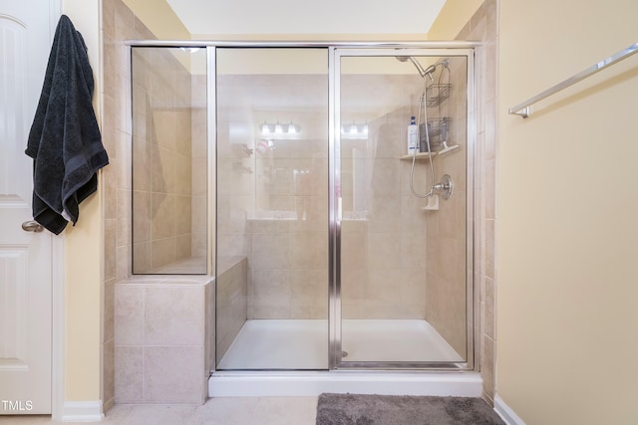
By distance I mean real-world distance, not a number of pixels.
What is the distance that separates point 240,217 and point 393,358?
1.42 meters

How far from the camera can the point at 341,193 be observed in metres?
1.74

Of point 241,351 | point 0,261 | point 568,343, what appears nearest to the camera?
point 568,343

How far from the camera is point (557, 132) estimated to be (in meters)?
1.05

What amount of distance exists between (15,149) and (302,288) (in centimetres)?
188

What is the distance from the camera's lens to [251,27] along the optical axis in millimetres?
2342

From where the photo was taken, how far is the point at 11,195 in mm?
1336

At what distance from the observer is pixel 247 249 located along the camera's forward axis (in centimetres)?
223

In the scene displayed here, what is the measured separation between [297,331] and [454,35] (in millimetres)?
2382

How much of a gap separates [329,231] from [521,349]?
42.7 inches

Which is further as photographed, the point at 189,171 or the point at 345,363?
the point at 189,171

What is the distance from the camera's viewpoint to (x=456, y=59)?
1.68m

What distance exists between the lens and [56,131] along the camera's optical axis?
4.12ft

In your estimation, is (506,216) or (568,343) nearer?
(568,343)

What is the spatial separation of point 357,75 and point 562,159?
131 centimetres

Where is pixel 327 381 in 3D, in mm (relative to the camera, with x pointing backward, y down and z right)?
(-1557, 947, 47)

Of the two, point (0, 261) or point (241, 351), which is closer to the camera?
point (0, 261)

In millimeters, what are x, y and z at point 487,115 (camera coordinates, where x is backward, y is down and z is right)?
(-1485, -516, 901)

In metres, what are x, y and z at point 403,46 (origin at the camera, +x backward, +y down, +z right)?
(-1.63, -0.97, 0.49)

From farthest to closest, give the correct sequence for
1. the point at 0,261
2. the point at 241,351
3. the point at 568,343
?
the point at 241,351, the point at 0,261, the point at 568,343

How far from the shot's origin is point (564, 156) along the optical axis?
102cm

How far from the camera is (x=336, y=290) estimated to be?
1.76 m

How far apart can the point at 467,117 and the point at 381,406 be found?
1.67 m
